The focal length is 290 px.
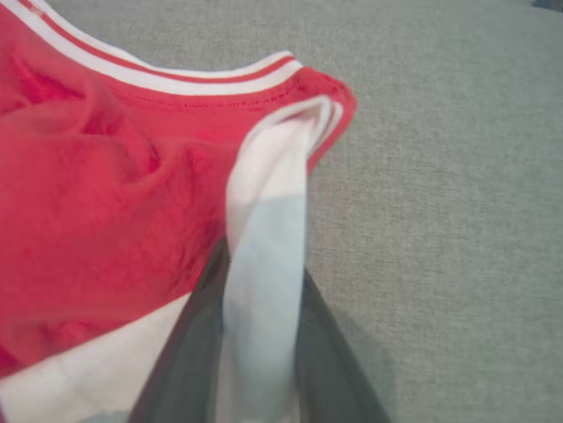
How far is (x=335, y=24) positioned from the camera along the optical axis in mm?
162

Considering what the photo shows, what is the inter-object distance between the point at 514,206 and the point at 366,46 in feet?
0.358

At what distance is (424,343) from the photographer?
0.120 meters

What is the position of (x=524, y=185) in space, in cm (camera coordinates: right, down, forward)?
(11.8, -1.3, 14.4)

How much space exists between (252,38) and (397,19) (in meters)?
0.085

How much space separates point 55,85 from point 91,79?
19mm

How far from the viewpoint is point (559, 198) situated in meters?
0.145

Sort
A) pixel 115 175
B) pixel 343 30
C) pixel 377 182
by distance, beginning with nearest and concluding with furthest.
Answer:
pixel 115 175 → pixel 377 182 → pixel 343 30

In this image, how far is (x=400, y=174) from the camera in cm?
13.9

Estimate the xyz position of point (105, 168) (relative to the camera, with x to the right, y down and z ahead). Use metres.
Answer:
(-0.072, -0.017, 0.113)

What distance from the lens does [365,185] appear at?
0.444ft

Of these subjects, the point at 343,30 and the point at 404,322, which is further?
the point at 343,30

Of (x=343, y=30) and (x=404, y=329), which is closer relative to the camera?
(x=404, y=329)

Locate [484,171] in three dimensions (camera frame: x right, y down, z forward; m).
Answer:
(0.098, -0.019, 0.144)

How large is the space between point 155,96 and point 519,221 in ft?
0.599

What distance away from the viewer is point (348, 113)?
14.3cm

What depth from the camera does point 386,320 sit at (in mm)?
121

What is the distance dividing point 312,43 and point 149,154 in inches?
4.07

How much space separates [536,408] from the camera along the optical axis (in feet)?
0.389

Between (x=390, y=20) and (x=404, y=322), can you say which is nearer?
(x=404, y=322)

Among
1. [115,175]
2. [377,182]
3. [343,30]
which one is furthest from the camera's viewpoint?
[343,30]

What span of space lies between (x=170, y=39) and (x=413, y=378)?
0.196m

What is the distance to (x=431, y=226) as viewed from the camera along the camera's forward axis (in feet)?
0.438
